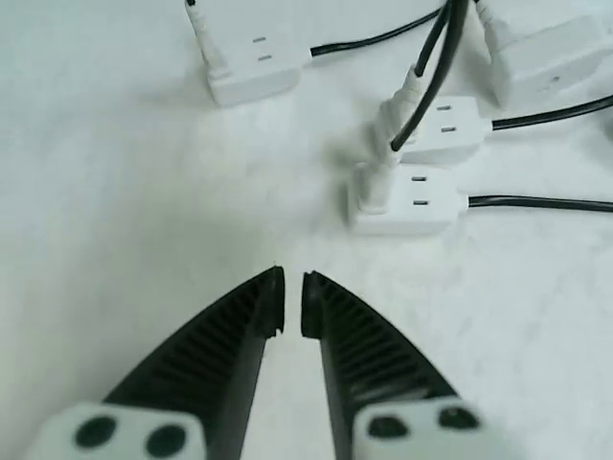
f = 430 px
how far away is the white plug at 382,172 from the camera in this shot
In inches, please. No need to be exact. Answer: The camera is 8 in from the white plug at 382,172.
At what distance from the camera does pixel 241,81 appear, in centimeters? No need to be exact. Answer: Approximately 22 cm.
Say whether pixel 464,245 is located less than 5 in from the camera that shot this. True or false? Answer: false
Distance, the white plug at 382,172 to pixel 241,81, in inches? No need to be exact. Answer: Roughly 3 in.
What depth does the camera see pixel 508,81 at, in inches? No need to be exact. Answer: That's 8 in.
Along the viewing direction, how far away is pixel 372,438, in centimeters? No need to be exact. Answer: About 7 cm.
